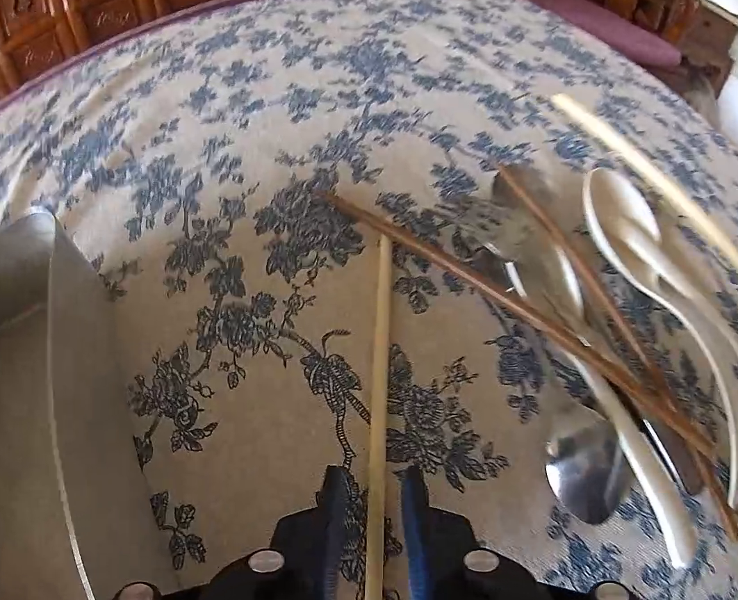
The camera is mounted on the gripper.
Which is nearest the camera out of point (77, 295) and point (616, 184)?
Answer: Point (77, 295), I think.
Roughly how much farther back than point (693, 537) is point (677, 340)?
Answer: Point (677, 340) is 6.9 centimeters farther back.
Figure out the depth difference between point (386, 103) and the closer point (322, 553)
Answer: Approximately 19.3 centimeters.
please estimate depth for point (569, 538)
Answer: Estimated at 12.0 centimeters.
